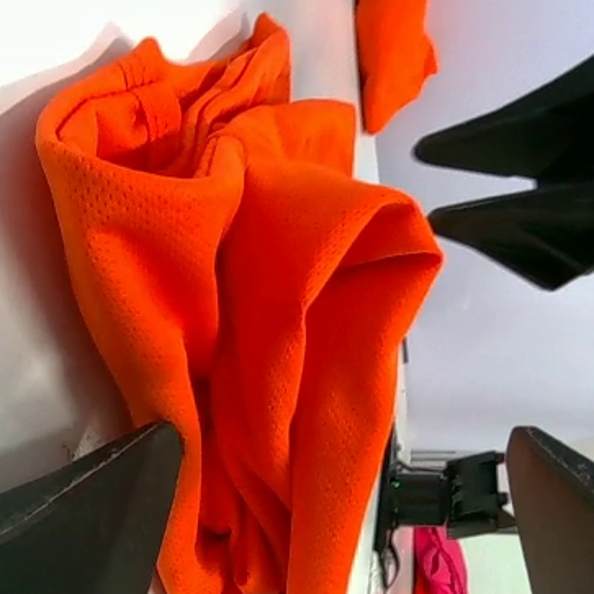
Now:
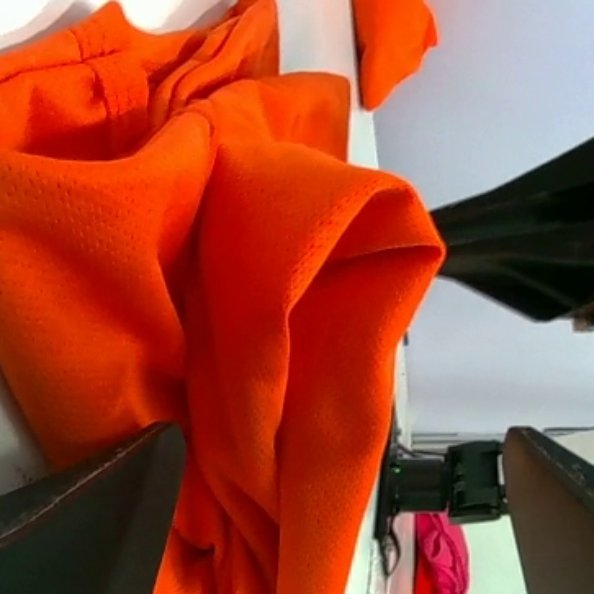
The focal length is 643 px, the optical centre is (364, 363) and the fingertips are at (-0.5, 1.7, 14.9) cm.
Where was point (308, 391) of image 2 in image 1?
[319, 385]
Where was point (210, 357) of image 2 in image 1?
[229, 352]
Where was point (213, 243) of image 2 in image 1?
[234, 248]
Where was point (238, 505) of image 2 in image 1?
[253, 491]
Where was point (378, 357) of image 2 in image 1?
[383, 353]
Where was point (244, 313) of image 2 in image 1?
[260, 311]
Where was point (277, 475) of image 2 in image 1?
[290, 462]
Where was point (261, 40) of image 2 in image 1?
[274, 70]
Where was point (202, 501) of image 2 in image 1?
[220, 487]
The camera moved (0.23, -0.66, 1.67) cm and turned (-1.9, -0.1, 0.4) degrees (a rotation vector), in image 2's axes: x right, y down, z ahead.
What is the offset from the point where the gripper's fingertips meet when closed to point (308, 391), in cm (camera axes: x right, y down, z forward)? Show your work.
In image 1: (319, 385)
Lens distortion: small
Without the rotation = (319, 385) rotated by (1.9, 0.1, -0.4) degrees = (320, 364)
Disparity in y = 364 - 391 = -27 px
Pixels from centre = 364 - 363 = 1 px
Depth = (focal length × move down - pixels from centre × move ahead) / disparity = (643 × (-0.66) - 1 × 1.67) / (-27) = (-424.38 - 1.67) / (-27) = -426.05 / (-27) = 15.8 cm
Right of the camera = (x - centre x) × depth / focal length = (308 - 364) × 15.8 / 643 = -1.4 cm
Down from the camera = (y - centre y) × depth / focal length = (391 - 363) × 15.8 / 643 = 0.7 cm
Offset = (right, down, depth) - fingertips = (-1.4, 0.7, 15.8) - (-0.5, 1.7, 14.9) = (-0.9, -1.0, 0.9) cm
Between the fingers? maybe
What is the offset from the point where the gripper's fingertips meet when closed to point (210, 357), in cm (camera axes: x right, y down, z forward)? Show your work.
In image 1: (229, 352)
Lens distortion: small
Without the rotation = (229, 352) rotated by (1.9, 0.1, -0.4) degrees = (230, 332)
Disparity in y = 332 - 357 = -25 px
Pixels from centre = 332 - 363 = -31 px
Depth = (focal length × move down - pixels from centre × move ahead) / disparity = (643 × (-0.66) - (-31) × 1.67) / (-25) = (-424.38 - (-51.77)) / (-25) = -372.61 / (-25) = 14.9 cm
Right of the camera = (x - centre x) × depth / focal length = (210 - 364) × 14.9 / 643 = -3.6 cm
Down from the camera = (y - centre y) × depth / focal length = (357 - 363) × 14.9 / 643 = -0.1 cm
Offset = (right, down, depth) - fingertips = (-3.6, -0.1, 14.9) - (-0.5, 1.7, 14.9) = (-3.1, -1.8, 0.0) cm
Between the fingers? maybe
